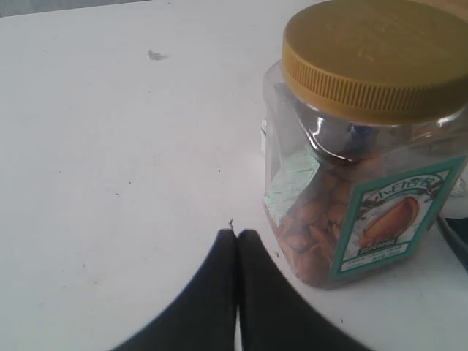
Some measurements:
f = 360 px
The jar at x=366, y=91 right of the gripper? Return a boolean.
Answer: true
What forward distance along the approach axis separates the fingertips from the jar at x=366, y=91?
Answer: 0.037 m
